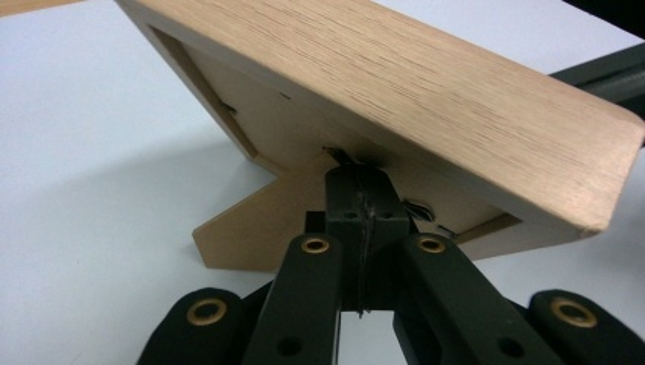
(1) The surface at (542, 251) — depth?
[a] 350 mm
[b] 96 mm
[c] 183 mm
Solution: [c] 183 mm
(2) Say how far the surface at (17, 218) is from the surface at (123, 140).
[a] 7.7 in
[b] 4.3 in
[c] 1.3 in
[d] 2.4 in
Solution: [d] 2.4 in
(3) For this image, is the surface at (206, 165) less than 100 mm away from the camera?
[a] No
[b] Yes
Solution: [a] No
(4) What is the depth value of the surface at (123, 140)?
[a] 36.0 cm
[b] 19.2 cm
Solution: [b] 19.2 cm
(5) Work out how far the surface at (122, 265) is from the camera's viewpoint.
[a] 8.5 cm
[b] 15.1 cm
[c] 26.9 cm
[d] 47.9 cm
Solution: [b] 15.1 cm
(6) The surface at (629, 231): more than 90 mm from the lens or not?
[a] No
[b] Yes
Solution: [b] Yes
